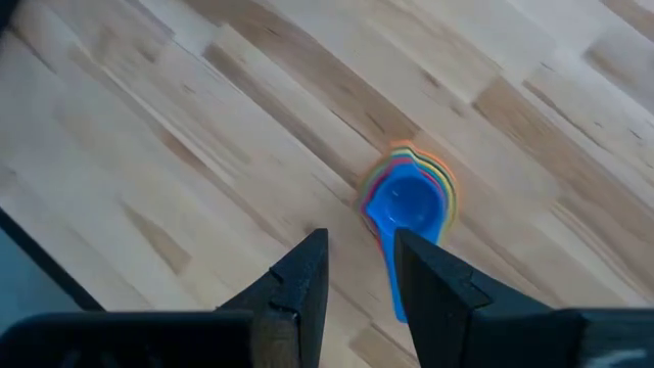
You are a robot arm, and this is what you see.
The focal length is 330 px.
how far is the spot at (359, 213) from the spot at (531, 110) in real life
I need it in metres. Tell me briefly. Estimated: 0.188m.
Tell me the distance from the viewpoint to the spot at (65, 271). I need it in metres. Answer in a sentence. That's 0.411m.
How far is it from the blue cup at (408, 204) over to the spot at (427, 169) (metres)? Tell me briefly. Estimated: 0.032m.
